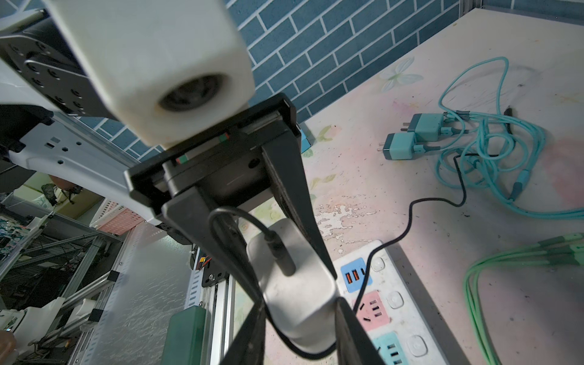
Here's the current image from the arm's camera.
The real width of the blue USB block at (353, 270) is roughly 3.0 cm.
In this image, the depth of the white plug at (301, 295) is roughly 9.2 cm.
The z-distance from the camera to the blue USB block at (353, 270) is 27.8 cm.
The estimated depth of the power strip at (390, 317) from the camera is 23.0 cm.
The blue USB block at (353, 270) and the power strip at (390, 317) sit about 6.4 cm from each other.
